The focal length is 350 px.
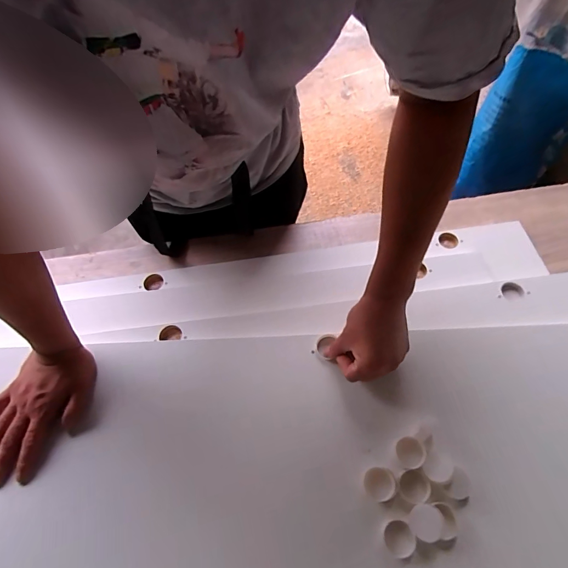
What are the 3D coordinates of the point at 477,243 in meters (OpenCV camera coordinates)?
(0.363, -0.075, 0.663)

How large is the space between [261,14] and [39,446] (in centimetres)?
54.9

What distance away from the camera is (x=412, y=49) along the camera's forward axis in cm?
30.3

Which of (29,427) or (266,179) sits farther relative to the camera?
(266,179)

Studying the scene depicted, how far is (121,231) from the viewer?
5.464 ft

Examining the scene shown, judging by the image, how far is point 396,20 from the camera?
0.292 metres

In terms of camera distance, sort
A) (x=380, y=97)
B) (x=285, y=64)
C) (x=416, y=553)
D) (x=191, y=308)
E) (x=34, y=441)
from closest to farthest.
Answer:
1. (x=285, y=64)
2. (x=416, y=553)
3. (x=34, y=441)
4. (x=191, y=308)
5. (x=380, y=97)

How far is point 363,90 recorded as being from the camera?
212.4 cm

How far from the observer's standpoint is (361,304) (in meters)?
0.464

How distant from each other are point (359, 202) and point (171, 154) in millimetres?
1461

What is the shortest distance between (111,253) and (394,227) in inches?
22.36

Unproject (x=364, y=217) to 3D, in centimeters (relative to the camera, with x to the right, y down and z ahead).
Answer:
(16.6, -13.7, 73.4)

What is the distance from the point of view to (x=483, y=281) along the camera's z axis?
623 mm

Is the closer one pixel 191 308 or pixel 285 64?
pixel 285 64

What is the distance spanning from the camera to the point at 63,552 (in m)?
0.816

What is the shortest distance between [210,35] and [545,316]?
59.6cm

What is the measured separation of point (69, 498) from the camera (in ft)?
2.847

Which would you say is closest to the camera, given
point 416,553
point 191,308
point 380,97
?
point 416,553

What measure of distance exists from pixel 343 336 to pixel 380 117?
188.9cm

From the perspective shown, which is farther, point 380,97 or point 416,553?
point 380,97

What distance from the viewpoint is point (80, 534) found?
2.719ft

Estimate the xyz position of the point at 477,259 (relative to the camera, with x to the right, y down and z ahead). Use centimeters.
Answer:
(35.3, -4.5, 64.8)

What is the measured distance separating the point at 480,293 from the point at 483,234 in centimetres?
13.0
